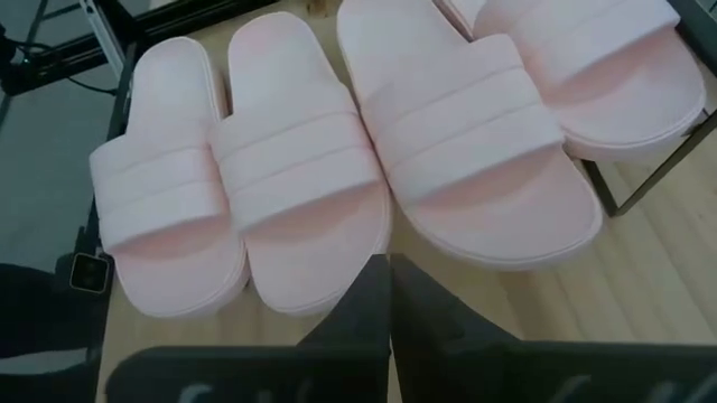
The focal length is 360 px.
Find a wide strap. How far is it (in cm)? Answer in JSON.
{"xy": [295, 156], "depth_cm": 21.3}
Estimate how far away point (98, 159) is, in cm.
24.4
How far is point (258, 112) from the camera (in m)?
0.22
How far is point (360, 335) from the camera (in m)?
0.06
